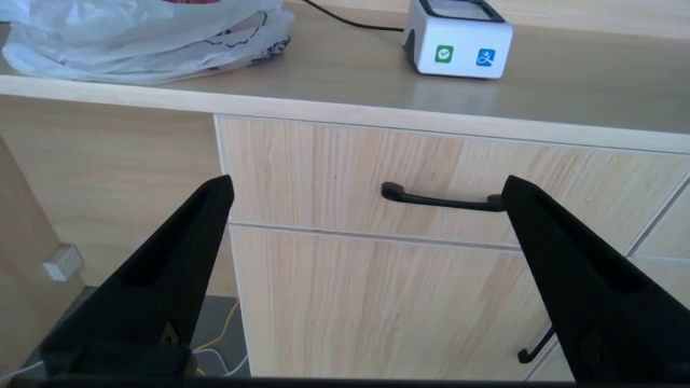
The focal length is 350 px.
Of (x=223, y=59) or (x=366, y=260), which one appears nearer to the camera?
(x=223, y=59)

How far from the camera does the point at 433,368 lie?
55.3 cm

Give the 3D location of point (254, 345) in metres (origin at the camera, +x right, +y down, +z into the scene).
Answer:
(-0.135, 0.215, 0.536)

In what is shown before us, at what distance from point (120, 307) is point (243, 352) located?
107.9 centimetres

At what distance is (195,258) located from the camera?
0.099 m

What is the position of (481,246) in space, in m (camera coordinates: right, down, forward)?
(0.156, 0.049, 0.403)

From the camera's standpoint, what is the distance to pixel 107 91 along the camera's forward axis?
0.302 metres

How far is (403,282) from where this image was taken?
0.445m

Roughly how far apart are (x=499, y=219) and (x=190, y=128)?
0.689m

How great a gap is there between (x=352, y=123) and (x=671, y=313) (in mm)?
263

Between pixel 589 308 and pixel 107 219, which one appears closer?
pixel 589 308

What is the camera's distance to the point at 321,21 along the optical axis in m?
0.548

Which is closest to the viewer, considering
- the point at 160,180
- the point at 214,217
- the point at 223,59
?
the point at 214,217

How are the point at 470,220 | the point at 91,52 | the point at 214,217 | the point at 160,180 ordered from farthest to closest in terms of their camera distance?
1. the point at 160,180
2. the point at 470,220
3. the point at 91,52
4. the point at 214,217

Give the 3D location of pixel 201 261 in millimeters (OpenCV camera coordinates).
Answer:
(-41, 17, 102)

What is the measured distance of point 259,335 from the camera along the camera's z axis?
20.49 inches

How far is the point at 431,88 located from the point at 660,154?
0.215m

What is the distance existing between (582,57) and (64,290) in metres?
1.403

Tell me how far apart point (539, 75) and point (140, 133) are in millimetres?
811

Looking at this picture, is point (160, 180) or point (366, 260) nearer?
point (366, 260)

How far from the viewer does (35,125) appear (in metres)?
0.827

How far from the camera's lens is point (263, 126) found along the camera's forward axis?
0.321 meters

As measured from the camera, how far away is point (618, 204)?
1.175ft
